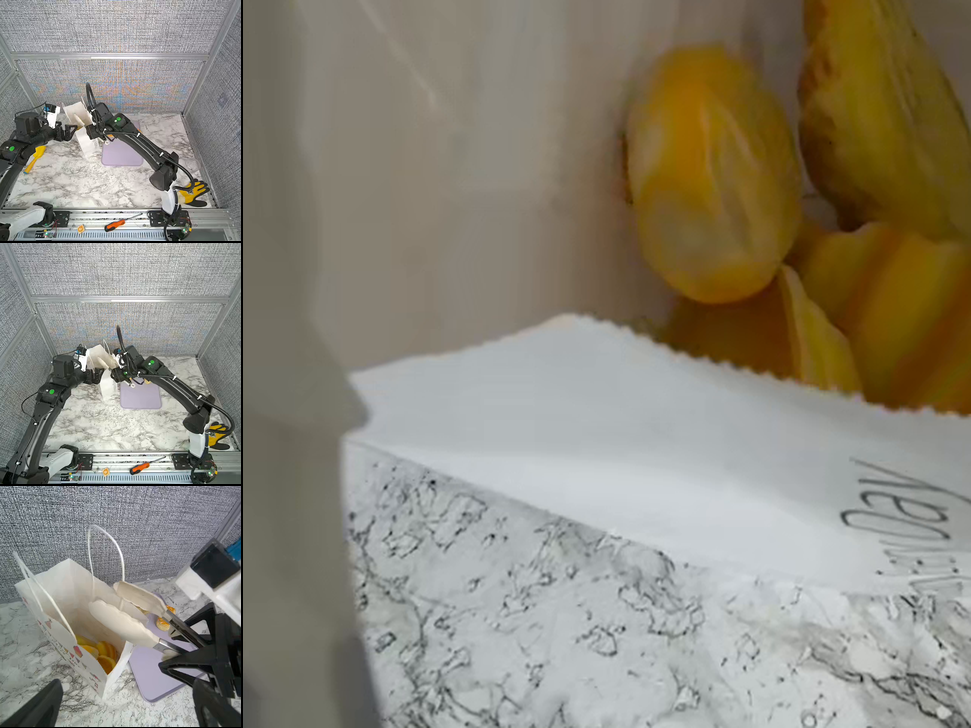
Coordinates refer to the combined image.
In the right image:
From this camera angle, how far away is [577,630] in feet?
1.280

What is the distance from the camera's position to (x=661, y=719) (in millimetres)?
370

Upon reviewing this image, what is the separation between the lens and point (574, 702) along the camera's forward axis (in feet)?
1.257

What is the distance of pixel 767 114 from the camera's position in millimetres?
268

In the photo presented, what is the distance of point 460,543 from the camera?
16.37 inches
